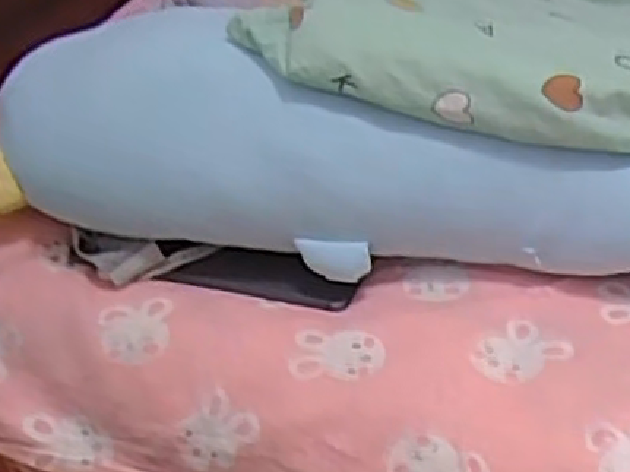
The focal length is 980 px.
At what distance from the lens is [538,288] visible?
88.0 centimetres

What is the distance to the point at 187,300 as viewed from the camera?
0.93 metres

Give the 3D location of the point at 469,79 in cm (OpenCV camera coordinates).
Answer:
(13.1, -13.2, 81.5)

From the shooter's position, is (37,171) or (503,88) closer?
(503,88)

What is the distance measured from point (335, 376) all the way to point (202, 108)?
0.880 ft

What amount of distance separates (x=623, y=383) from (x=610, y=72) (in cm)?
26.2

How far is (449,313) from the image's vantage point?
879mm

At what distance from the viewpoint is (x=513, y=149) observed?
2.720 ft

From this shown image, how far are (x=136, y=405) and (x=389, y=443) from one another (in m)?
0.24

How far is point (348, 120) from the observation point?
853 millimetres

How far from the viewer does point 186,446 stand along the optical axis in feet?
2.87

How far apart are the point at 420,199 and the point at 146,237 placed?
268mm

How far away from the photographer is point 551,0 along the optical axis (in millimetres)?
954

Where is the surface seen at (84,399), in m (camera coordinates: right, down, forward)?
(-0.204, 0.145, 0.913)

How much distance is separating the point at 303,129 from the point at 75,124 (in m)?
0.22

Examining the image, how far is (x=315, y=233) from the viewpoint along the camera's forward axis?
0.88 meters

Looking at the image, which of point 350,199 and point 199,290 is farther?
point 199,290

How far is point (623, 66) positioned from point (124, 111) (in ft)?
1.48

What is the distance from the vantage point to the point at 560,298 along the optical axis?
2.865 ft

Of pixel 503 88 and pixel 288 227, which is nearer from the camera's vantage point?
pixel 503 88

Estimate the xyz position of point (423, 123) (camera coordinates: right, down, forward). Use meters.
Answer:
(0.093, -0.097, 0.839)
